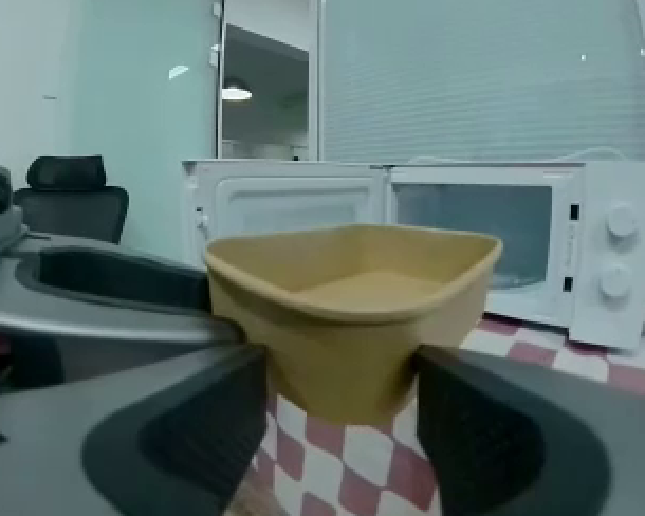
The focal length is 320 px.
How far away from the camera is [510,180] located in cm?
41.1

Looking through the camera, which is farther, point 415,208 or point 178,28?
point 178,28

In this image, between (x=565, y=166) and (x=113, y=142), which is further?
(x=113, y=142)

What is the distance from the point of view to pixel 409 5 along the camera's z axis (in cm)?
78.0

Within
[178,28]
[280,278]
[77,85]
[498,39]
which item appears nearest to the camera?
[280,278]

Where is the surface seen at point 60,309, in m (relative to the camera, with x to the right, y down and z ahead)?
(-0.082, 0.019, 0.087)

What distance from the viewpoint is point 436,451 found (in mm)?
106

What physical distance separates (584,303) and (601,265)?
0.06m

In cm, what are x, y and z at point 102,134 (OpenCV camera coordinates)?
(-111.1, -57.1, 134.7)

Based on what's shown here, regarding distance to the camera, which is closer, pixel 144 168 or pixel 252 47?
pixel 144 168

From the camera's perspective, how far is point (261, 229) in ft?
1.38

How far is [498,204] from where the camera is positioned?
2.195ft

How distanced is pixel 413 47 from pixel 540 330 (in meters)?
0.85

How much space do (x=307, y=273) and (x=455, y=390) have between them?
0.13 metres

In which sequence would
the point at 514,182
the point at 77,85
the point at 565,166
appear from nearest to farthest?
the point at 565,166, the point at 514,182, the point at 77,85

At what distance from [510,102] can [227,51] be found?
172.5cm

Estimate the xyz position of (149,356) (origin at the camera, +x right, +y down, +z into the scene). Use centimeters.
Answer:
(-5.4, 3.2, 9.4)

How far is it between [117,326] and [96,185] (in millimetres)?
1412

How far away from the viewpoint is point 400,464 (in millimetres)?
348

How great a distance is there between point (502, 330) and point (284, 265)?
1.319 feet

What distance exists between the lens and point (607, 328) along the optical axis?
13.00 inches

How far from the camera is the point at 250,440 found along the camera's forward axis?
110 mm

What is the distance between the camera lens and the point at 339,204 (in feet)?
1.65
